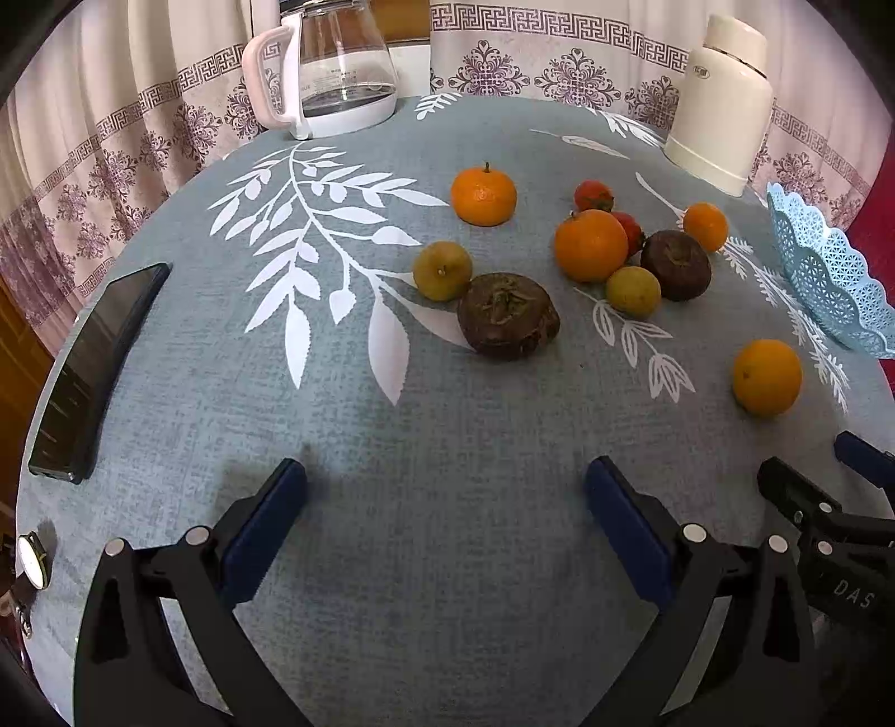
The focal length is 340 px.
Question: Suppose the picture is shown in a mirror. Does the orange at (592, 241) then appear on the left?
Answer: yes

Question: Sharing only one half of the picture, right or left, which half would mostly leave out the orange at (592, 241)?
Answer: left

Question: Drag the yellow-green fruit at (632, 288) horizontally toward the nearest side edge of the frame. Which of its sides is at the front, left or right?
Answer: right

